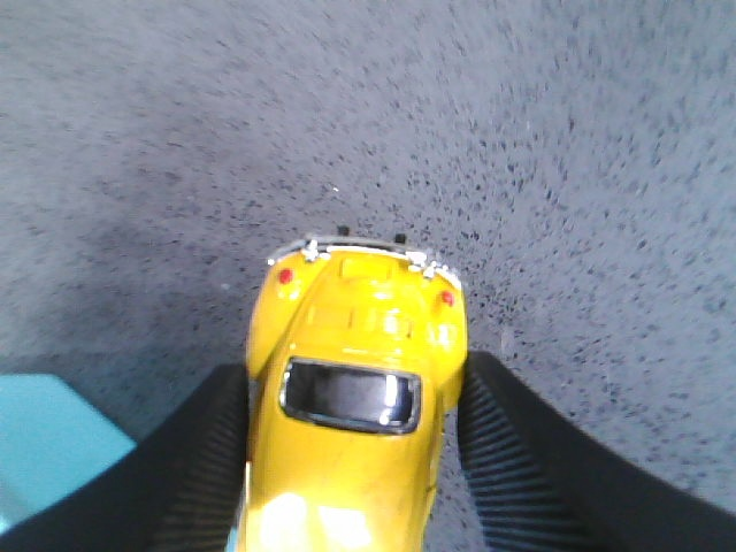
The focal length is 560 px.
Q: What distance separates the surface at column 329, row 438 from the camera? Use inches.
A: Maybe 3.9 in.
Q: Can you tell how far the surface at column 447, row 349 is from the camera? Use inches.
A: Its depth is about 4.3 in.
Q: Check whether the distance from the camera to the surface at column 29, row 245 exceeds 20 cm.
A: yes
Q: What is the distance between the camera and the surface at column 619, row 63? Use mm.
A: Depth: 248 mm.
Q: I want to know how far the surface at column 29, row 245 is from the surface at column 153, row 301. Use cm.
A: roughly 8.4 cm
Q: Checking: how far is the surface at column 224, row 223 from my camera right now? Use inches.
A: About 11.4 in.
